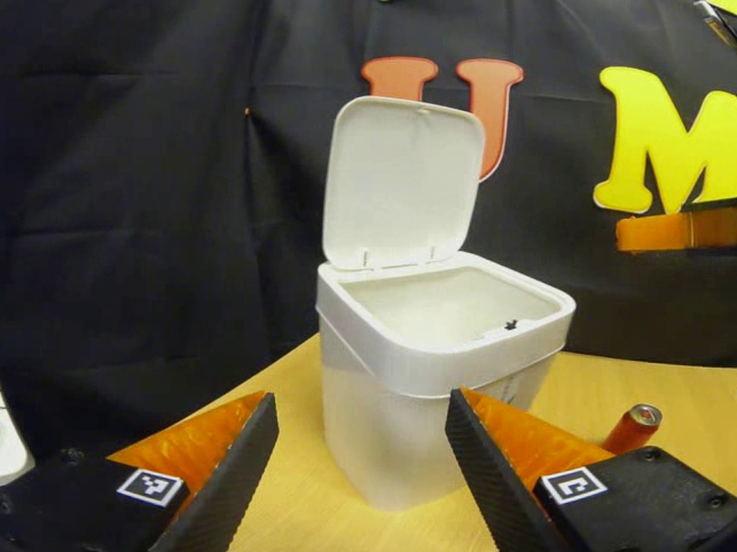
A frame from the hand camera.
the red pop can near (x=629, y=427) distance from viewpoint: 340 millimetres
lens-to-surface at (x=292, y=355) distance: 651 millimetres
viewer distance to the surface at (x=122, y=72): 478 millimetres
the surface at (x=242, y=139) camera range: 719 millimetres
